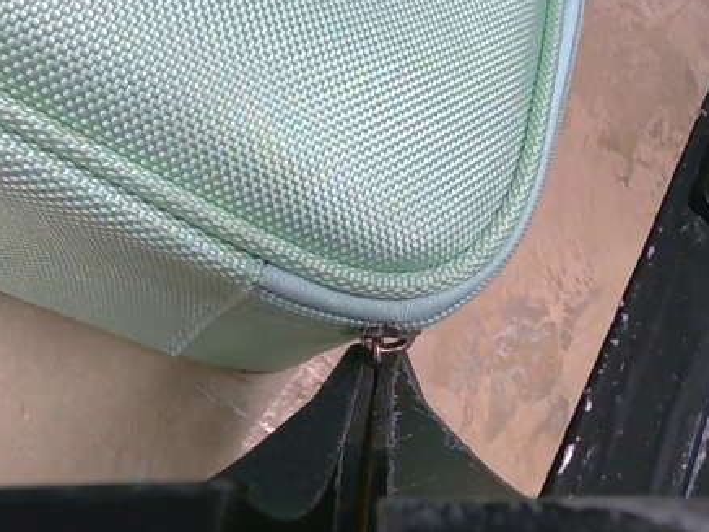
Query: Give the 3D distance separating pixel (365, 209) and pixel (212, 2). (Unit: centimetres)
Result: 4.2 centimetres
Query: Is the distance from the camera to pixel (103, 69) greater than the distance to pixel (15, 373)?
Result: no
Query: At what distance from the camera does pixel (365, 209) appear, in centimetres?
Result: I'd estimate 11.1 centimetres.
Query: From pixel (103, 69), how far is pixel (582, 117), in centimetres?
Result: It's about 26.0 centimetres.
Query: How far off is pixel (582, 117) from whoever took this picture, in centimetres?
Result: It's 30.2 centimetres away.
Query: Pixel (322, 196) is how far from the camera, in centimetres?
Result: The depth is 10.7 centimetres.
